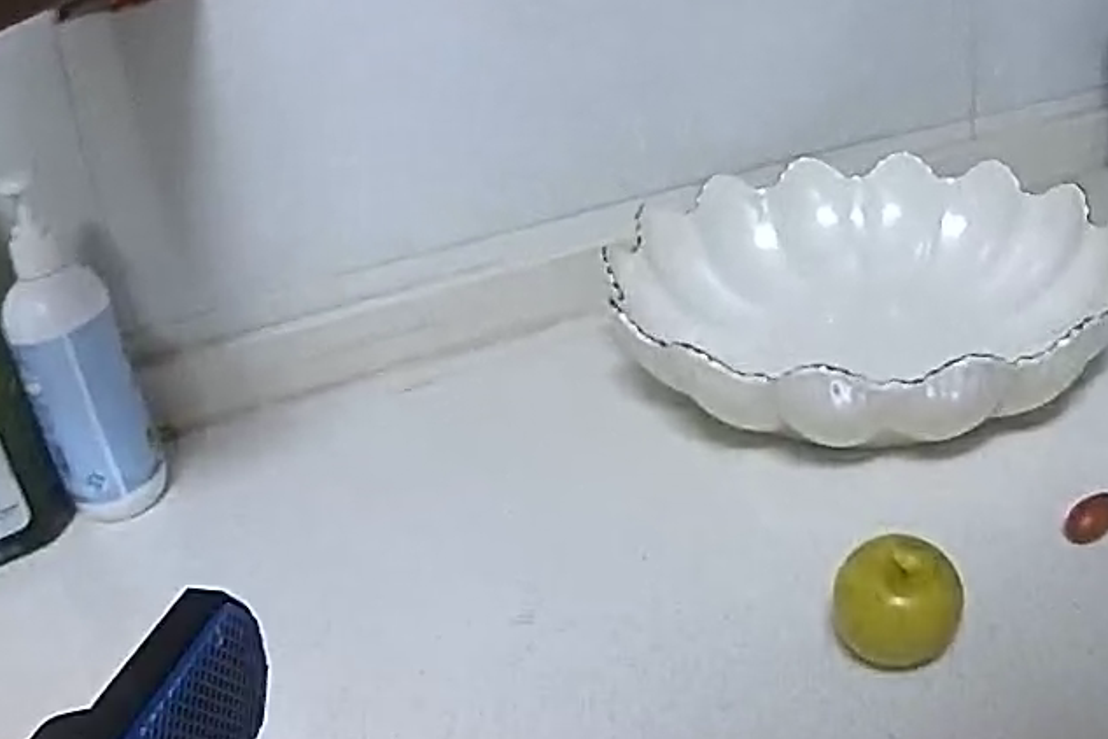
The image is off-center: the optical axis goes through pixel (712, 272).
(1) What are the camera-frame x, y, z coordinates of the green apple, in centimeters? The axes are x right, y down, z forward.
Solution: [6.7, 10.5, 36.3]
